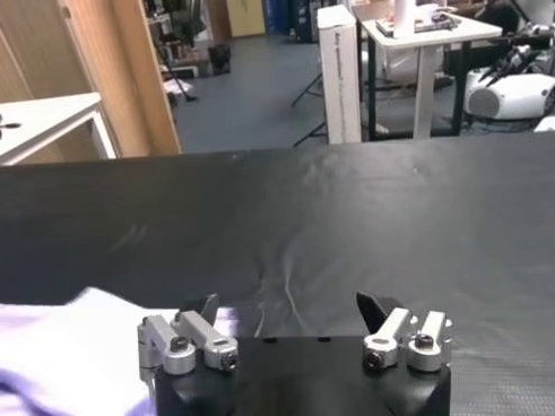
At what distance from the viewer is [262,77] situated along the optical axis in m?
4.474

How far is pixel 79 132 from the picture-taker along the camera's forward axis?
2163 millimetres

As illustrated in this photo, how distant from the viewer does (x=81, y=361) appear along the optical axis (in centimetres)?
30.0

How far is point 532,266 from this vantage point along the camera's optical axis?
1.104ft

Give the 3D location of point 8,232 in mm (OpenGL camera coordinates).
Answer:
(-386, -35, -522)

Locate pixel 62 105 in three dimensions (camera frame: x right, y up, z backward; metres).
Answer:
(-0.694, 0.330, -1.186)

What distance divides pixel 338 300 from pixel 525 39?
4.568ft

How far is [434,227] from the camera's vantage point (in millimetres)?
400

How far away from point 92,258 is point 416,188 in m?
0.408

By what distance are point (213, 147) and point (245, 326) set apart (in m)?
2.619

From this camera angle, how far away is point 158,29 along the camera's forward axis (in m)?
5.108

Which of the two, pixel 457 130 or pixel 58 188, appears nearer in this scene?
pixel 58 188

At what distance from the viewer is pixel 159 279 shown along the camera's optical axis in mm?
391

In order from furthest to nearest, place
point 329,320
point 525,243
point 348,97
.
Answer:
point 348,97 > point 525,243 > point 329,320

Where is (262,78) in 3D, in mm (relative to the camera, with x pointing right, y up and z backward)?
(-176, 1528, -4422)

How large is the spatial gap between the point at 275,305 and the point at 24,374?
0.214m

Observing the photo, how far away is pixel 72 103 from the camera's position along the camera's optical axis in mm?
1211

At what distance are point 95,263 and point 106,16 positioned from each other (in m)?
2.167

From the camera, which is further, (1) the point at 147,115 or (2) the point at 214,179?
(1) the point at 147,115

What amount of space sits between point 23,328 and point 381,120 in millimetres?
2773

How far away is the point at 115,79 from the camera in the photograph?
216.8 cm

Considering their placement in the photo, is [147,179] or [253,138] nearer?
[147,179]

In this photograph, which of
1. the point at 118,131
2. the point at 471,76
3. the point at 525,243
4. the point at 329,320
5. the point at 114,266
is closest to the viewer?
the point at 329,320
